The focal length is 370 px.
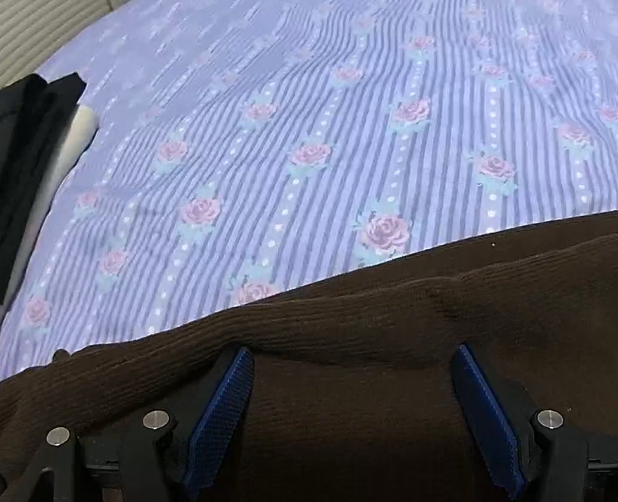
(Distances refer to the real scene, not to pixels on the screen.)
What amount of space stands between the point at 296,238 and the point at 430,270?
67 millimetres

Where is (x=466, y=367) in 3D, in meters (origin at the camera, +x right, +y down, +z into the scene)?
(0.044, 0.034, 0.094)

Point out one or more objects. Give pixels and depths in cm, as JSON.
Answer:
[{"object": "lilac rose-striped bedspread", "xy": [408, 74], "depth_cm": 23.7}, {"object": "brown pants", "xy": [467, 460], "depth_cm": 9.1}]

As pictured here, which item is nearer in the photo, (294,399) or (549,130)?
(294,399)

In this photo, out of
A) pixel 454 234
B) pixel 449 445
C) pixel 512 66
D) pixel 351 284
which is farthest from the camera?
pixel 512 66

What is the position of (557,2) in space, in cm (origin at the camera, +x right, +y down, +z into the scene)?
(30.7, -32.4, 31.2)

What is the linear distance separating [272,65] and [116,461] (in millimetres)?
291

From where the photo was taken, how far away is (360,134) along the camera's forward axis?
20.8 centimetres

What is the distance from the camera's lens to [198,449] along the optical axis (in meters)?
0.070

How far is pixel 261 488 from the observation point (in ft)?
0.321

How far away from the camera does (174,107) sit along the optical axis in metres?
0.272

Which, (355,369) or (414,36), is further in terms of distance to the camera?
(414,36)

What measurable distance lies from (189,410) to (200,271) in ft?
0.340

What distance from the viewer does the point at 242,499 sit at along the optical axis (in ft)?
0.319

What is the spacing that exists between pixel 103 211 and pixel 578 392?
27.4 centimetres

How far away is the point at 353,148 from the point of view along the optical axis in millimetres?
202

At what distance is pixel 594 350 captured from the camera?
0.101 metres

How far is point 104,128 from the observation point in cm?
28.9
